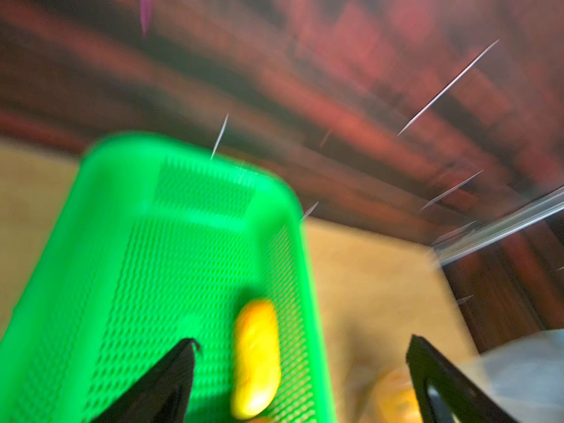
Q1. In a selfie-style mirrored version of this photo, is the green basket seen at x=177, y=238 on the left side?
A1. no

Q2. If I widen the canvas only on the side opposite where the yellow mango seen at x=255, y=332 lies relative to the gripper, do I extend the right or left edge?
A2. right

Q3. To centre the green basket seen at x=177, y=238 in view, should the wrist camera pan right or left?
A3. left

